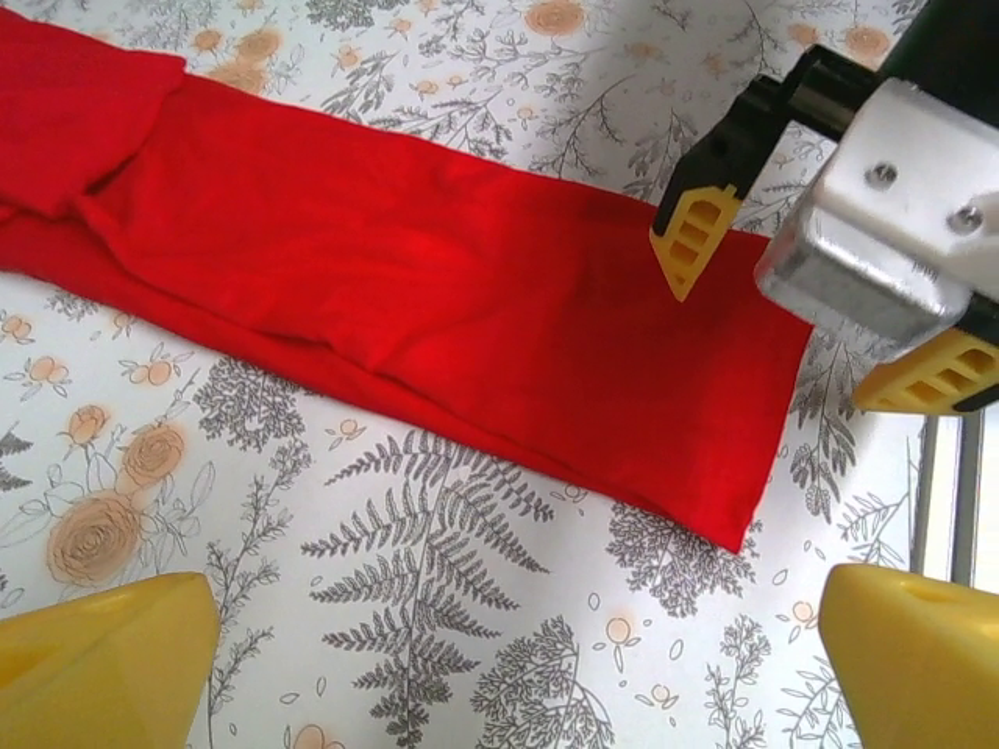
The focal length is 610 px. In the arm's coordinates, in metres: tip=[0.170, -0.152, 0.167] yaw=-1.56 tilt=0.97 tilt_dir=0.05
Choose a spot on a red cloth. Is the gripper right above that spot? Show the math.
Red cloth: at (459, 295)
Where the gripper would land: (541, 666)
Error right in the image: about -0.034 m
Error up in the image: about 0.164 m
Image right, in the arm's axes = (cos(yaw), sin(yaw)) = (cos(-1.56), sin(-1.56)) = (0.011, -1.000)
Image up, in the arm's axes = (-sin(yaw), cos(yaw)) = (1.000, 0.011)
Move = error right * image right + error up * image up = -0.034 * (0.011, -1.000) + 0.164 * (1.000, 0.011) = (0.164, 0.036) m
Target = tip + move = (0.170, -0.152) + (0.164, 0.036) = (0.334, -0.116) m
Distance to move = sqrt(0.164^2 + 0.036^2) = 0.168 m
Lined up (within 0.02 m)? 0.168 >= 0.02, so no
